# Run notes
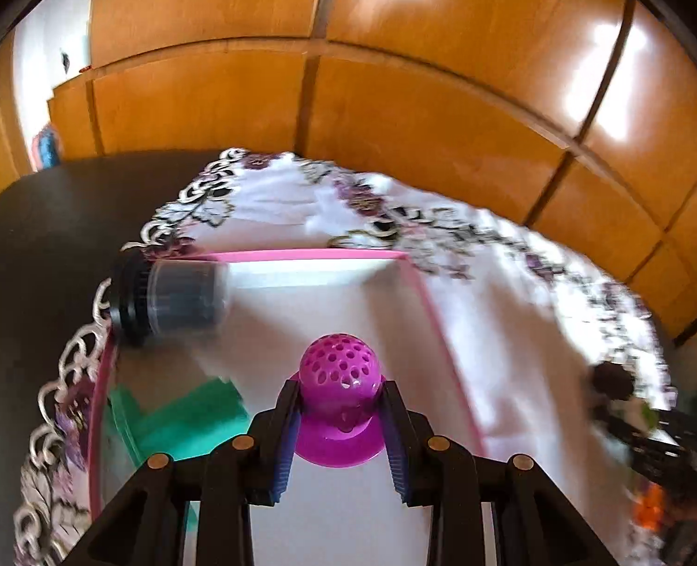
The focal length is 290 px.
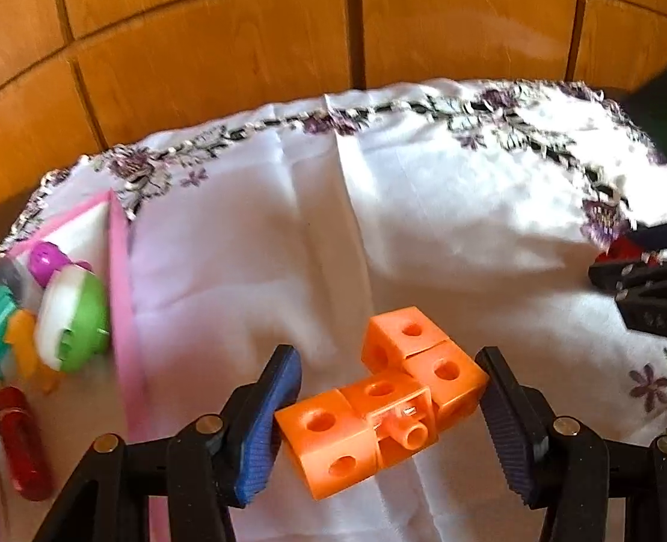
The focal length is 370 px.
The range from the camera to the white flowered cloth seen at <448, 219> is 25 cm.
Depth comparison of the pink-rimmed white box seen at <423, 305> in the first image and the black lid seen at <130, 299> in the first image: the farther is the pink-rimmed white box.
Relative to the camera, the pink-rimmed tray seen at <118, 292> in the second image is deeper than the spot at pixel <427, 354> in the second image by 9 cm.
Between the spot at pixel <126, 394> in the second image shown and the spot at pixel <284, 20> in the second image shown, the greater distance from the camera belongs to the spot at pixel <284, 20> in the second image shown.
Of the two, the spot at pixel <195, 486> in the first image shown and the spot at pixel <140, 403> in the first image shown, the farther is the spot at pixel <140, 403> in the first image shown.
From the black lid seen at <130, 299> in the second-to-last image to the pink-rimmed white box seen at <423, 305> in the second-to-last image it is 17 cm.
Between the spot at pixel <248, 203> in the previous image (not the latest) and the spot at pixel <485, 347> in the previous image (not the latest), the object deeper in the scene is the spot at pixel <248, 203> in the previous image (not the latest).
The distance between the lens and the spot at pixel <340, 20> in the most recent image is 40 cm.
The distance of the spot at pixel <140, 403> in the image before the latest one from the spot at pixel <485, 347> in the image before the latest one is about 24 cm.
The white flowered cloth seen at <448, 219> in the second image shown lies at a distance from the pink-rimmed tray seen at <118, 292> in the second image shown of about 22 cm.
